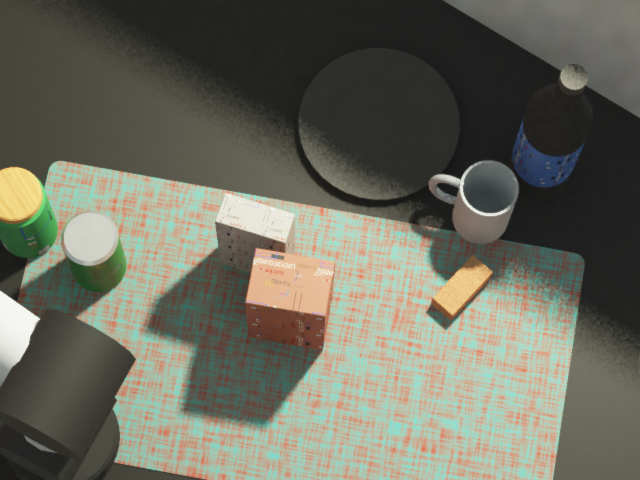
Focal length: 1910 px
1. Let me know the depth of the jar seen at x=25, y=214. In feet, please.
7.1 feet
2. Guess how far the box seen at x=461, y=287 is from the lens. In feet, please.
7.5 feet
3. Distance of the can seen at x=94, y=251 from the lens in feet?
7.2 feet
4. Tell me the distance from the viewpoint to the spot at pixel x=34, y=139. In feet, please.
7.7 feet
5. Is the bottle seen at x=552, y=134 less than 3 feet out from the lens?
no
